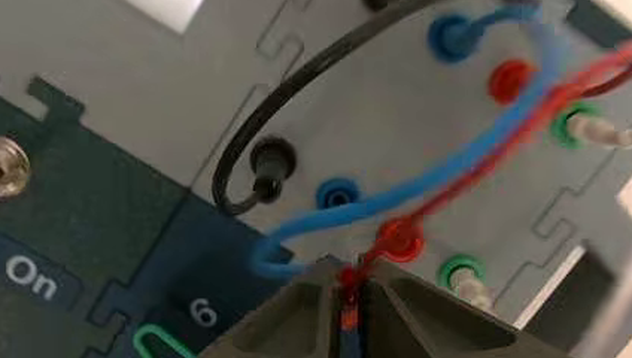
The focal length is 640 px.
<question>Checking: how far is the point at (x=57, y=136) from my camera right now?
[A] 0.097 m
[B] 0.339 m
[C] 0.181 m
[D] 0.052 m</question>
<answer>[C] 0.181 m</answer>
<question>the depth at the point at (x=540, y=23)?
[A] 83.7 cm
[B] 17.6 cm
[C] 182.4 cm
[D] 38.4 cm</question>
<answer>[B] 17.6 cm</answer>
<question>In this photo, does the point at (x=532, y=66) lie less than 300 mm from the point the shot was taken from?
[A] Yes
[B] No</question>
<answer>[A] Yes</answer>
